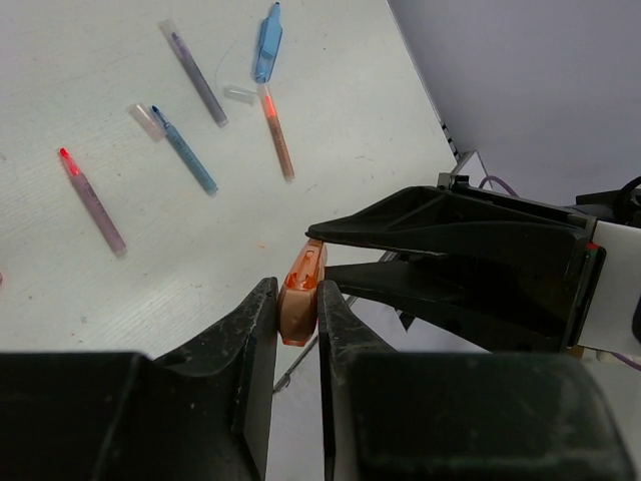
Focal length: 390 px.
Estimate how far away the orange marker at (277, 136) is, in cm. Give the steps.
Real size: about 12.3 cm
Edge pixels: (261, 84), (291, 179)
Size in pixels = sqrt((291 - 261)^2 + (179 - 84)^2) = 100 px
Distance from the camera = focal length * real size / size in pixels = 390 * 12.3 / 100 = 48.0 cm
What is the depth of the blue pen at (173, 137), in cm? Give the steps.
Real size: about 10.6 cm
Edge pixels: (152, 107), (214, 192)
Size in pixels = sqrt((214 - 152)^2 + (192 - 107)^2) = 105 px
Distance from the camera = focal length * real size / size in pixels = 390 * 10.6 / 105 = 39.4 cm
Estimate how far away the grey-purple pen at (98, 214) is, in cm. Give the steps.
Real size: about 10.7 cm
Edge pixels: (60, 148), (122, 254)
Size in pixels = sqrt((122 - 60)^2 + (254 - 148)^2) = 123 px
Distance from the camera = focal length * real size / size in pixels = 390 * 10.7 / 123 = 33.9 cm
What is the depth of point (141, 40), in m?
0.397
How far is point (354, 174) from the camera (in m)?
0.580
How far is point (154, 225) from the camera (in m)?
0.395
